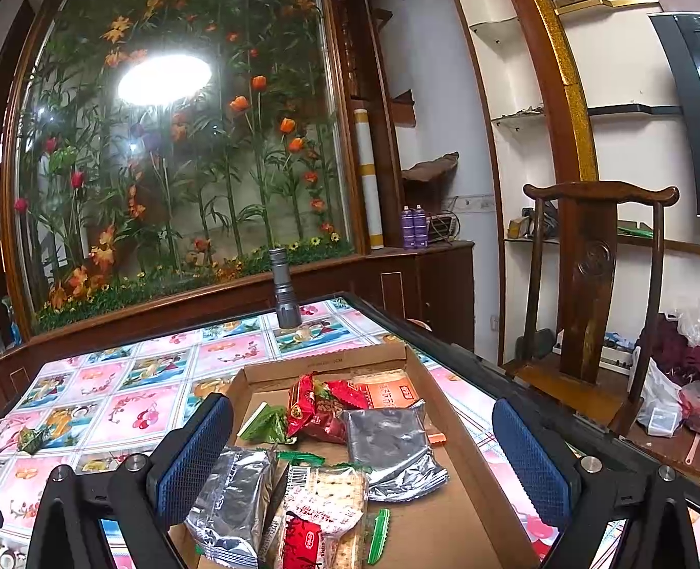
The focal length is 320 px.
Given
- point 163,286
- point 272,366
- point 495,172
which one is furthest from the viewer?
point 163,286

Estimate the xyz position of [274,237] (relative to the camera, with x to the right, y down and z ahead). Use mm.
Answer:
(-363, -226, 1470)

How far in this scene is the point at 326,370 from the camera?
1.197 ft

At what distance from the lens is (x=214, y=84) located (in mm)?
1188

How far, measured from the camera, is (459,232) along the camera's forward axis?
1.729 meters

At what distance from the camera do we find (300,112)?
140.7 centimetres

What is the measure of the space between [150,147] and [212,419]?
1.489 meters

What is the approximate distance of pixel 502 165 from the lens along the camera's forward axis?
1.137 metres

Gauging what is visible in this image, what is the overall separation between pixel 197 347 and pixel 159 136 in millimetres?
1132

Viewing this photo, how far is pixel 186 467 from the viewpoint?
0.064 m

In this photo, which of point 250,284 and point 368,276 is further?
point 368,276

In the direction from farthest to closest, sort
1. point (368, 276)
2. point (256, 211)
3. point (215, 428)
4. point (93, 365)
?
point (368, 276) → point (256, 211) → point (93, 365) → point (215, 428)

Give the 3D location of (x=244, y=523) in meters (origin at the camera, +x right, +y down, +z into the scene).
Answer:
(-0.063, 0.135, 0.134)

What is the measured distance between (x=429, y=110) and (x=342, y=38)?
69.3cm

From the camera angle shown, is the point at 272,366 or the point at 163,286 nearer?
the point at 272,366

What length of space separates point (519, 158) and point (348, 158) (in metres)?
0.817

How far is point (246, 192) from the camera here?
138.0 centimetres

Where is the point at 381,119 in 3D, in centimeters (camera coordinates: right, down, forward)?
(16.2, -90.1, 154.8)

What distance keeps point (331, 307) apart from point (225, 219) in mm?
927

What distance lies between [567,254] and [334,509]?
1228 mm

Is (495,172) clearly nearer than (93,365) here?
No

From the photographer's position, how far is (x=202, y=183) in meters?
1.270

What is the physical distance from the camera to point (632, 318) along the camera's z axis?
82.9 cm
